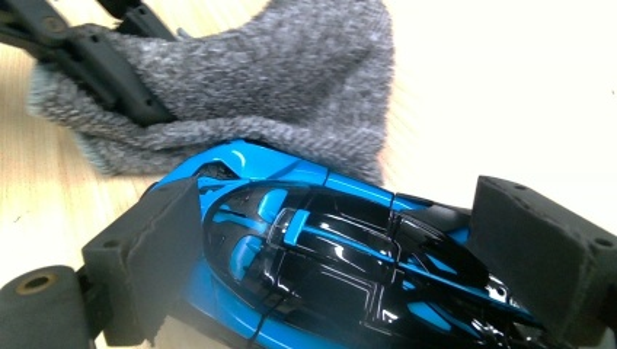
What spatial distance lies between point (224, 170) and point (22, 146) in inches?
4.52

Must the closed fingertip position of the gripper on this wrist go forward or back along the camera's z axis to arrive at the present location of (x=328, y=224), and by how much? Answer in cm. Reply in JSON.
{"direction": "back", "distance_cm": 2.2}

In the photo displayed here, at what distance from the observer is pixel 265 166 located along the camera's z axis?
0.114 metres

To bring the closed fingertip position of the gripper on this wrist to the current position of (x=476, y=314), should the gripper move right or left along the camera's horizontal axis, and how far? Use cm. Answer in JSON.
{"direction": "right", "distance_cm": 3.4}

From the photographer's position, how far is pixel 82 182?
140mm

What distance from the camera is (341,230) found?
89 mm

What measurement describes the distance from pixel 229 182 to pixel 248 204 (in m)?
0.013

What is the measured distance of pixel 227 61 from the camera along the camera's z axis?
119 mm

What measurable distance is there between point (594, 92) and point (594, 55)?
3.8cm

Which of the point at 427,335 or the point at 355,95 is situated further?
the point at 355,95

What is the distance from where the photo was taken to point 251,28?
11.9cm

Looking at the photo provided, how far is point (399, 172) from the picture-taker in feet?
0.470

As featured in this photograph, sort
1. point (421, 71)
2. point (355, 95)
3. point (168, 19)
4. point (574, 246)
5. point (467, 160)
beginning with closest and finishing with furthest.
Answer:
point (574, 246) < point (355, 95) < point (467, 160) < point (421, 71) < point (168, 19)

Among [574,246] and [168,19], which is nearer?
[574,246]

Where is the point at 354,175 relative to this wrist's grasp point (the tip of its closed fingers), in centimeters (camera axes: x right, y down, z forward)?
(0.8, -0.6, 0.5)

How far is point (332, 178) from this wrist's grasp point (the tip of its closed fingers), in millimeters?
5

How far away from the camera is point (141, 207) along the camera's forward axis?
70 mm

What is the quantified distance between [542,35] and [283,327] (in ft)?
0.797

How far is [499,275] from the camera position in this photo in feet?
0.248

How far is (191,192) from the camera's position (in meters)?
0.080

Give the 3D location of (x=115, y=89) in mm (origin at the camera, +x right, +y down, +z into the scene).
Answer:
(-70, -31, 115)

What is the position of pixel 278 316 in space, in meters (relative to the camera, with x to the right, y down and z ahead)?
(-0.008, 0.038, 0.083)

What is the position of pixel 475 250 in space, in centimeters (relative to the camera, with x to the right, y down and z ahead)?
(4.4, 2.0, 8.4)

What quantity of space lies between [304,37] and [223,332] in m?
0.104

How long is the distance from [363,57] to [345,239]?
76 mm

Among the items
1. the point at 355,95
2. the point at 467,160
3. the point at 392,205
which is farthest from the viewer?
the point at 467,160
